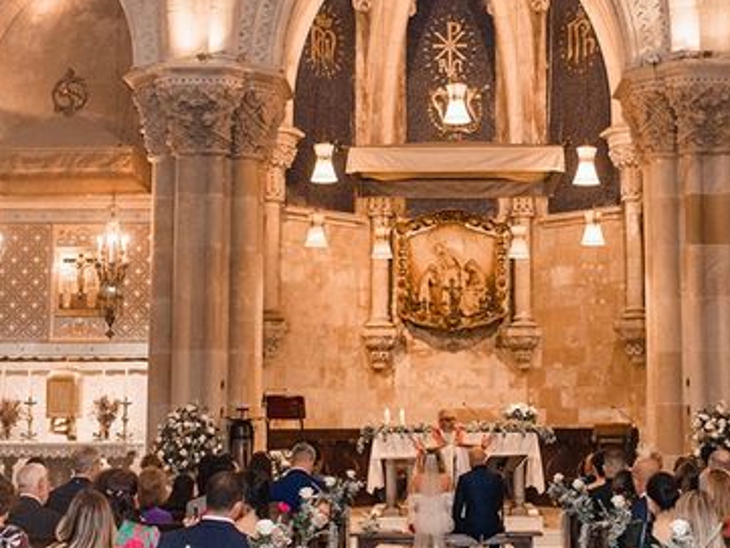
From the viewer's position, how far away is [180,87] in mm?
16232

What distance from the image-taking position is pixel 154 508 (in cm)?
930

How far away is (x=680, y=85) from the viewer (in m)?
15.8

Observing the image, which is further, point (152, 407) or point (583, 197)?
point (583, 197)

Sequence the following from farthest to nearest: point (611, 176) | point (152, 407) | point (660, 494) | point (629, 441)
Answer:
point (611, 176) → point (629, 441) → point (152, 407) → point (660, 494)

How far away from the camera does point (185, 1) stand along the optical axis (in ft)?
53.6

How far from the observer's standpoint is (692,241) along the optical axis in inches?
624

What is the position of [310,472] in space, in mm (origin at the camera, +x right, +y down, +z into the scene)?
(-444, 1625, 11737)

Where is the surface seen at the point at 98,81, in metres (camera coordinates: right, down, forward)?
(-4.00, -2.88, 21.51)

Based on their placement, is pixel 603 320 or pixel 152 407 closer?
pixel 152 407

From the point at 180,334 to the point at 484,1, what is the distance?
11665 mm

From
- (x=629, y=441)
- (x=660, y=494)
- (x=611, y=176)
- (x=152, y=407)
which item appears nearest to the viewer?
(x=660, y=494)

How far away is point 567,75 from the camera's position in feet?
80.2

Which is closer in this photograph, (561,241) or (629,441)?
(629,441)

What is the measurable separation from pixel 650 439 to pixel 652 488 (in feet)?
30.3

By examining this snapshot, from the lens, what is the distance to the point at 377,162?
54.1 ft

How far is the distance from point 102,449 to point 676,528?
567 inches

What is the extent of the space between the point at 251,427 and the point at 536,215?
9571mm

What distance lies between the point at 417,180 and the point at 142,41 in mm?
3650

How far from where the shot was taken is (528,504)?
20.3 metres

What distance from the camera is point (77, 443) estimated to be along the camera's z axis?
64.6 feet

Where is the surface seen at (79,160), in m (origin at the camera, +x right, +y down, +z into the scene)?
(-4.03, -1.61, 20.34)

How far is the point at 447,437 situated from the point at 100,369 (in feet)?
19.4
